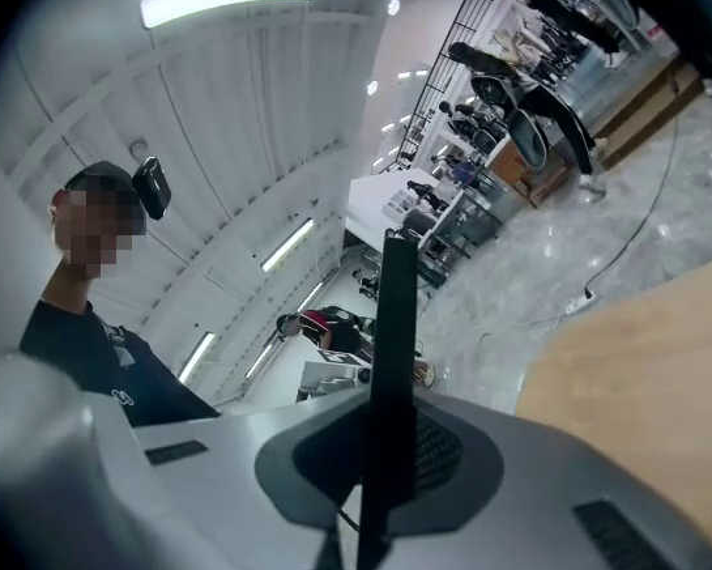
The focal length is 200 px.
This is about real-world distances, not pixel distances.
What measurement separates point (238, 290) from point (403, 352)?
3618 millimetres

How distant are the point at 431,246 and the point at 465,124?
216.5 centimetres

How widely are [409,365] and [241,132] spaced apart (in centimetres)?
236.8

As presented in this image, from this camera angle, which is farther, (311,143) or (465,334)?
(311,143)

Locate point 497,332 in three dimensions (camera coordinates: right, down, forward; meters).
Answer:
(1.062, 0.362, 1.239)

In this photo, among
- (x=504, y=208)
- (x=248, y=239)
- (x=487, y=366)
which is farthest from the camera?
(x=248, y=239)

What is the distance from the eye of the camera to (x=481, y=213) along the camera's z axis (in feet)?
7.886

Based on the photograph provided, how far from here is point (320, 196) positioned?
3480 millimetres

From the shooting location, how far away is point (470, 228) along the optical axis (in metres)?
2.701

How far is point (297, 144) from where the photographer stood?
2.221 m

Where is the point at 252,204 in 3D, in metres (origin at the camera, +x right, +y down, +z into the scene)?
(-1.301, -0.995, 2.285)

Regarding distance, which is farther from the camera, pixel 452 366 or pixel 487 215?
pixel 487 215

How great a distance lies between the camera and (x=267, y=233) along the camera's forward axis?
292.1cm

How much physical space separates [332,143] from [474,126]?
2.225 meters

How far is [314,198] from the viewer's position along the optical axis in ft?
10.959

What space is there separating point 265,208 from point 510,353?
293.1 cm

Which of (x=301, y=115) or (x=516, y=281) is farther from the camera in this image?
(x=301, y=115)

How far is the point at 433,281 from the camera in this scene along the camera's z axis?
11.354ft

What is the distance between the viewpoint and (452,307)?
236.1 centimetres

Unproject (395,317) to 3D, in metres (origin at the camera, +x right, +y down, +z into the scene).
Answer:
(0.016, 0.013, 0.077)

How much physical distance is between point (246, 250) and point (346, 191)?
226.0 cm

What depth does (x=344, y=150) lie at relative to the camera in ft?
9.255

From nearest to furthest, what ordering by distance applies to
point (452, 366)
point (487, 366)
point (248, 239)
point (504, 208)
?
1. point (487, 366)
2. point (452, 366)
3. point (504, 208)
4. point (248, 239)
